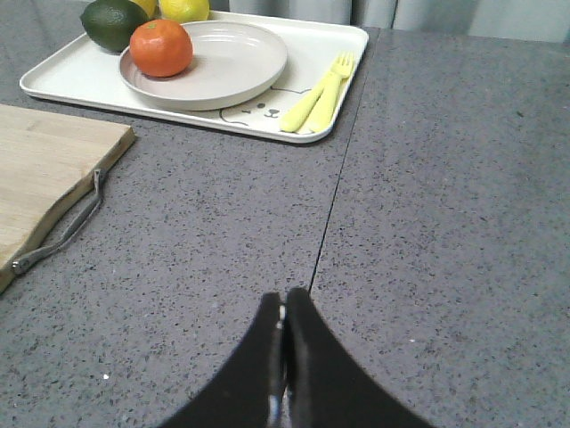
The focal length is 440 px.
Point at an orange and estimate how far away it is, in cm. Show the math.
Position in the image: (161, 44)
Edges: (133, 59), (189, 37)
Size in the image = √((189 - 133)² + (59 - 37)²) = 60 px
True size ≈ 7.0 cm
Depth = focal length · true size / size in the image = 440 · 7.0 / 60 = 51.3 cm
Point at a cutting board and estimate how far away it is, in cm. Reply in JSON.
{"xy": [52, 152], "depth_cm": 42.1}
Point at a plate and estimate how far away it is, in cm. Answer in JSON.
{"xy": [240, 58], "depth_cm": 58.0}
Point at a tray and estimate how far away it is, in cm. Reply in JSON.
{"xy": [80, 75], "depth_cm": 55.2}
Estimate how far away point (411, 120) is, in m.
0.475
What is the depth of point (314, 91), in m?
0.502
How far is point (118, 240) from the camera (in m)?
0.362
